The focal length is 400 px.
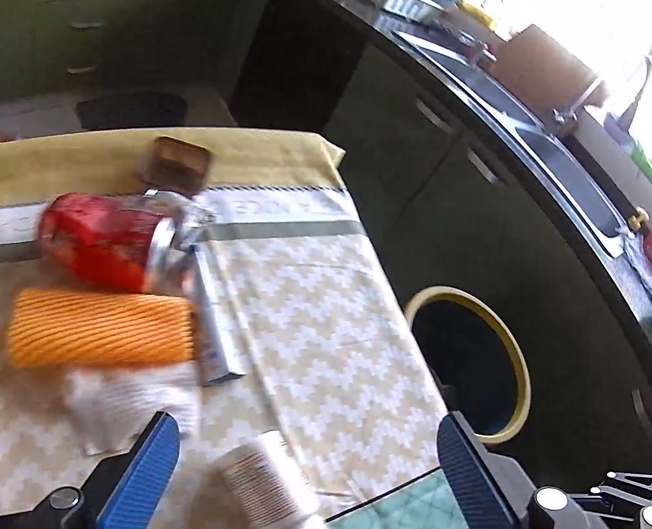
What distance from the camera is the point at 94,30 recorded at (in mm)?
1237

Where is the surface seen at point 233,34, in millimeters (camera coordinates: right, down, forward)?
(-392, -1040, 1543)

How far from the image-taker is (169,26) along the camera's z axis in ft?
4.666

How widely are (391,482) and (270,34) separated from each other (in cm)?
150.0

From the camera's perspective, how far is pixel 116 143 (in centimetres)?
38.3

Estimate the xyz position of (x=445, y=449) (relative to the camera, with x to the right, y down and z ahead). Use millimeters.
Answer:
(36, 53, 105)

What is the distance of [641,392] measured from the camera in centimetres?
55.9

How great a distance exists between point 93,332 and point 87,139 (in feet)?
0.804

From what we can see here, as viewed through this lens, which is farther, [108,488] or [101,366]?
[101,366]

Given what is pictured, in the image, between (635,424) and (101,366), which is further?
(635,424)

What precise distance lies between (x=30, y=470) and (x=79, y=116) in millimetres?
1704

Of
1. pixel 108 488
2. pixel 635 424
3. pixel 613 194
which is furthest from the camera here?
pixel 613 194

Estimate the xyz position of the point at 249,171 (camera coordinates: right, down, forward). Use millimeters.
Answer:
(-88, -111, 455)

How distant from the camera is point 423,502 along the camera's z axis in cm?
29.8

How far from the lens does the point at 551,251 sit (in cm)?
70.4

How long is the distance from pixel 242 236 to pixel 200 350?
5.78 inches

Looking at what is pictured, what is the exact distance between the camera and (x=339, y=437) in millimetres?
308

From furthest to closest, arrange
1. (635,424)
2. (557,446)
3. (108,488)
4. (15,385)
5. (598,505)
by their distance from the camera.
(557,446) > (635,424) > (15,385) > (598,505) > (108,488)

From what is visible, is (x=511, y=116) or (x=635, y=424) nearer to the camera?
(x=635, y=424)

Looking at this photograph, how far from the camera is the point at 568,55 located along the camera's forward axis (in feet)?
3.329

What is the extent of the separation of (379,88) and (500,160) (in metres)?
0.400

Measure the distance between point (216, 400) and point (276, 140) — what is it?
0.334 m

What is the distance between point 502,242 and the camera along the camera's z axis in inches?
31.37
